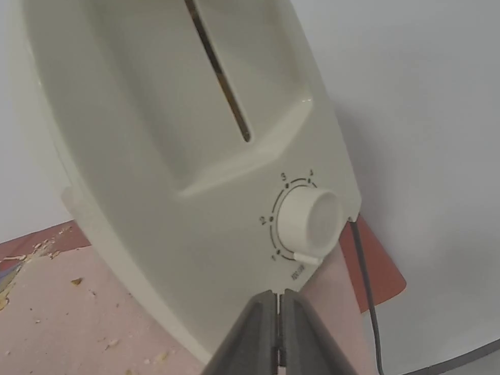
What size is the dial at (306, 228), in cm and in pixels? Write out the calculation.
True size ≈ 2.8 cm
Opposite edges: (297, 256), (321, 189)
Apparent size = sqrt((321 - 297)^2 + (256 - 189)^2) = 71 px
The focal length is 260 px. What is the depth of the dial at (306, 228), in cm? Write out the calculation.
Distance = focal length * true size / apparent size = 260 * 2.8 / 71 = 10.3 cm
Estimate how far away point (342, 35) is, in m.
0.249
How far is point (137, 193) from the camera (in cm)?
6.8
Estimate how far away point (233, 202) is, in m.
0.090
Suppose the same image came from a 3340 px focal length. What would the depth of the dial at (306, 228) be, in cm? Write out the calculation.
Distance = focal length * true size / apparent size = 3340 * 2.8 / 71 = 131.7 cm
